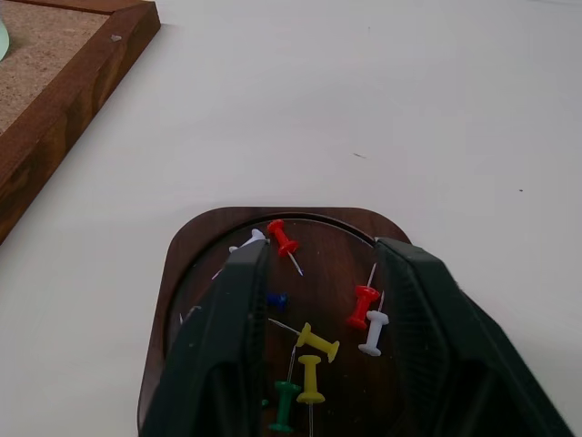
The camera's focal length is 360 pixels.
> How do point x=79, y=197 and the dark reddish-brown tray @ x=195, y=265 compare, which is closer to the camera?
dark reddish-brown tray @ x=195, y=265
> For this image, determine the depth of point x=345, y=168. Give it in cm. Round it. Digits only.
17
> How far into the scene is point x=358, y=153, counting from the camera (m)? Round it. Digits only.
0.18
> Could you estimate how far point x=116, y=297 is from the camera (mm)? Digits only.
130
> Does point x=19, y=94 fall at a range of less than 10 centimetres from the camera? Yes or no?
no
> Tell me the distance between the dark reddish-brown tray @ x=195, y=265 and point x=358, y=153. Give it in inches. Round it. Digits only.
4
